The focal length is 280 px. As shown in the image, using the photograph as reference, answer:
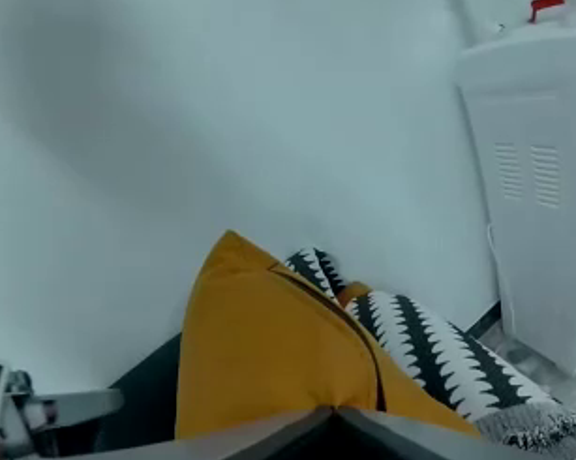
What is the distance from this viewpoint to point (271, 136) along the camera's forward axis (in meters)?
0.459

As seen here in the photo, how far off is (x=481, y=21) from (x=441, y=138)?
0.901 ft

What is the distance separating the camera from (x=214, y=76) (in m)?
0.417

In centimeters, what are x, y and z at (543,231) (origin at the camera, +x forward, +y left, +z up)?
(45.7, -53.3, 1.3)

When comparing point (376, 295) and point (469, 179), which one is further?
point (469, 179)

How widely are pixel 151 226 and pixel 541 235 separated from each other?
29.66 inches

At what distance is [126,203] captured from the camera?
42.3cm

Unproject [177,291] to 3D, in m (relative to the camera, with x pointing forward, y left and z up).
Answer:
(0.471, 0.191, -0.102)

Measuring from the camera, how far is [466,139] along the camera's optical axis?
55.9cm

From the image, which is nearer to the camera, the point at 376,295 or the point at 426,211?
the point at 376,295

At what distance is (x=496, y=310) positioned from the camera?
0.767 metres

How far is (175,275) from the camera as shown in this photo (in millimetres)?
464

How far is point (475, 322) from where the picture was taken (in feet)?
2.395

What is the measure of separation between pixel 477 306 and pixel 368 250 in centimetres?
46.2

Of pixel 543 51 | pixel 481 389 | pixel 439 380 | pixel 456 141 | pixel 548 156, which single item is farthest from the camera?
pixel 456 141

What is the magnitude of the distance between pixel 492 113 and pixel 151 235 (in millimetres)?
648

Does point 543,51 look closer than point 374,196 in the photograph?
Yes

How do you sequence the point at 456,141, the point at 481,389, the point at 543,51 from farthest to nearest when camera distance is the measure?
the point at 456,141 → the point at 543,51 → the point at 481,389

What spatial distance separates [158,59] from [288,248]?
0.367m

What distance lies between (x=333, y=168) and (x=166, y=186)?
0.908ft

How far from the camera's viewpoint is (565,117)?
1.036ft

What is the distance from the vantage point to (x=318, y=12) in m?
0.427

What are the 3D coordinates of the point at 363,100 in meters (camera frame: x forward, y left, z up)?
(0.483, -0.128, 0.236)
